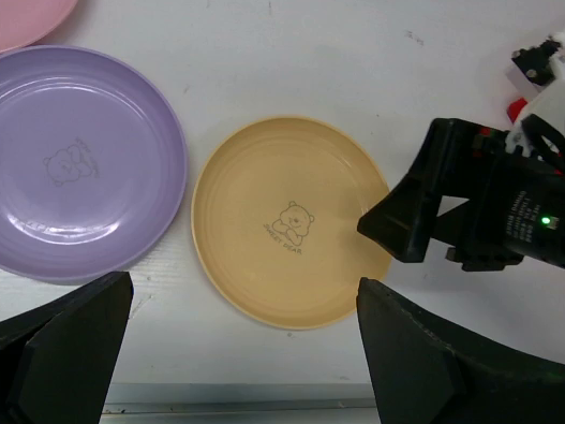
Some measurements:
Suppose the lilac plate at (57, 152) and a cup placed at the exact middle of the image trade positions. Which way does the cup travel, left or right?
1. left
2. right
1.
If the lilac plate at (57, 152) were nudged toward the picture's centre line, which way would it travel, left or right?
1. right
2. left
1.
